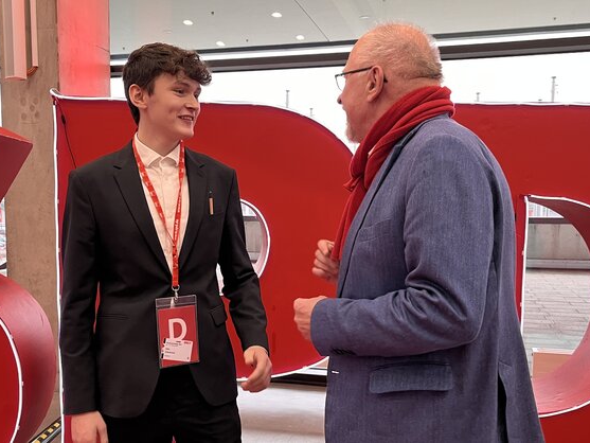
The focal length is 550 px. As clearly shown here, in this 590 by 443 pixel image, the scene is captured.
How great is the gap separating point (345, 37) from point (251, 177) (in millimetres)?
1573

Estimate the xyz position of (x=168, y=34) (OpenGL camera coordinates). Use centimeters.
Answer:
(-94, 140, -411)

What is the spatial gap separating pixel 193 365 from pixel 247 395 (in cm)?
250

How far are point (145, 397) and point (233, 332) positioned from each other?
1.48 metres

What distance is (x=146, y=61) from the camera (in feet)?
5.10

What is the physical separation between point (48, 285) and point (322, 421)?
188cm

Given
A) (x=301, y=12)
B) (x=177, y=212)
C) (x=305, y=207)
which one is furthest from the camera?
(x=301, y=12)

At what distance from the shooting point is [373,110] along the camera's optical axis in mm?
1273

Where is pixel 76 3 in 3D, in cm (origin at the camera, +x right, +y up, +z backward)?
(-131, 130, -327)

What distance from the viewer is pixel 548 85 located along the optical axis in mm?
3463

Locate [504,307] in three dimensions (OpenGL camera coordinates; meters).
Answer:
(0.44, -0.18, -1.18)

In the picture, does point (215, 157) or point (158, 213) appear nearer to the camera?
point (158, 213)

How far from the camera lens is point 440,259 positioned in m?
1.01

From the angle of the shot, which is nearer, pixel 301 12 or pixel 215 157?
pixel 215 157

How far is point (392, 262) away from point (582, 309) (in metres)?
6.37

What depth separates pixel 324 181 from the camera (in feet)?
8.89

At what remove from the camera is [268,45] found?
391cm

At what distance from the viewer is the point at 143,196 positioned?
4.89 feet

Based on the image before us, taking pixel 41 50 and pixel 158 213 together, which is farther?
pixel 41 50

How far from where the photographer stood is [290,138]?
2.71m

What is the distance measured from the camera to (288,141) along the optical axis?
2.71m

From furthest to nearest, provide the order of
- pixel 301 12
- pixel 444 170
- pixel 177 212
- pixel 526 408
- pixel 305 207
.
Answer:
pixel 301 12, pixel 305 207, pixel 177 212, pixel 526 408, pixel 444 170

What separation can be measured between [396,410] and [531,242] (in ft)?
13.2
